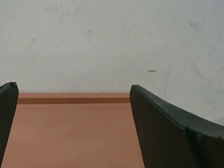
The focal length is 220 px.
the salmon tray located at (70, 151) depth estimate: 29 centimeters
